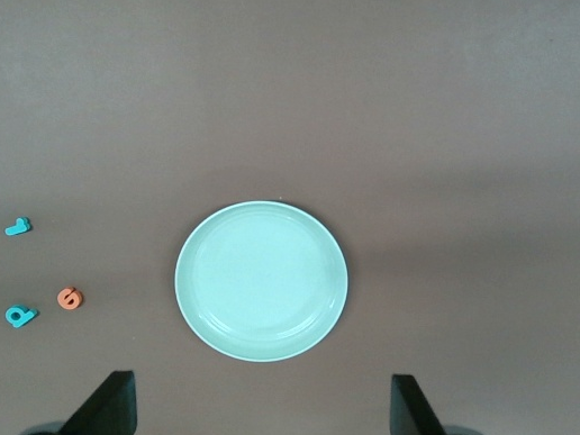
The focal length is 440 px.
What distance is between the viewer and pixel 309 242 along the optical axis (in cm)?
49.9

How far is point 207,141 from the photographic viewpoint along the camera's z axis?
18.98 inches

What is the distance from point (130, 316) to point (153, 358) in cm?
6.1

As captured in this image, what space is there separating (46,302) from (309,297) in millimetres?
318

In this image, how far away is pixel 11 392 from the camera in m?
0.553

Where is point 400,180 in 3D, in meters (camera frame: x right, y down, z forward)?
(0.125, -0.042, 0.490)

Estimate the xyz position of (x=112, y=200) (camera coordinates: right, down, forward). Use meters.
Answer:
(-0.201, -0.019, 0.497)

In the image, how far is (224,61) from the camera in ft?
1.519

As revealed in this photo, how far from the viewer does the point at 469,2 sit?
449mm

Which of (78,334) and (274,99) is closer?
(274,99)

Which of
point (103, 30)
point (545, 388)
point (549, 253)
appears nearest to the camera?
point (103, 30)

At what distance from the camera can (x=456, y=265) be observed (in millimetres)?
511

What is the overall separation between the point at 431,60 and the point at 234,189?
0.835 ft

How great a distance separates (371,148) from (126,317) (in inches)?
13.94

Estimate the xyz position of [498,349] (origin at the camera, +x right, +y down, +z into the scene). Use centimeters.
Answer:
(26.1, 16.5, 53.5)

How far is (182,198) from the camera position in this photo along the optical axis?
496 millimetres

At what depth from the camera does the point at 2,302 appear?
52.5 cm

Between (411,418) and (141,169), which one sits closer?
(411,418)

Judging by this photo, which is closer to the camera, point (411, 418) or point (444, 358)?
point (411, 418)

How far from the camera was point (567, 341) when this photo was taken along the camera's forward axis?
1.747ft

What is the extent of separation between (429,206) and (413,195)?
0.024m

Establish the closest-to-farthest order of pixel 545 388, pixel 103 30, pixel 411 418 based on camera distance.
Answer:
pixel 411 418 → pixel 103 30 → pixel 545 388

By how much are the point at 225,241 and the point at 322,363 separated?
19.7 centimetres
